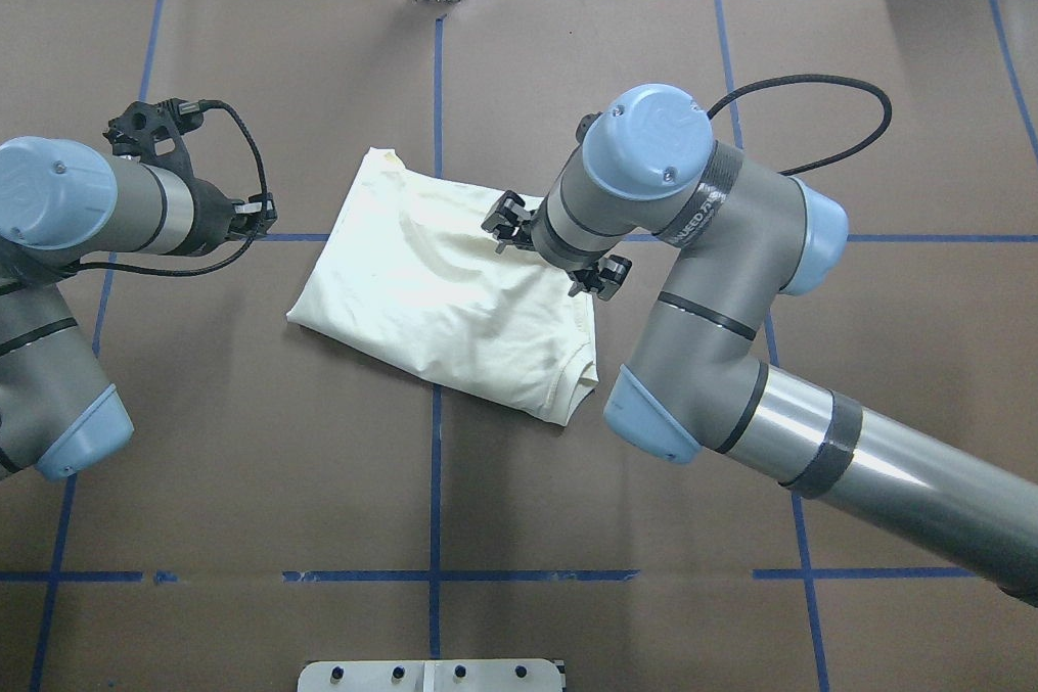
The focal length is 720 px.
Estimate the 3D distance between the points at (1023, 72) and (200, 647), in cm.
128.5
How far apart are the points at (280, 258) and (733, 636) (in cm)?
66.4
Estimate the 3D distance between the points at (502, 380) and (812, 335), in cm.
38.1
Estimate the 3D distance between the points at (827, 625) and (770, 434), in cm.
38.2
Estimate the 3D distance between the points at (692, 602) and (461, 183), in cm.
55.6
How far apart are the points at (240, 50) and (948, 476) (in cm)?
94.5
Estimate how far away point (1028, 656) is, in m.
0.738
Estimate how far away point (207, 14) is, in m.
1.021
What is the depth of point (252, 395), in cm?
82.5
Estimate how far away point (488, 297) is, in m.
0.842
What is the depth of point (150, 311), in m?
0.859
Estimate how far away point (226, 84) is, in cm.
97.9
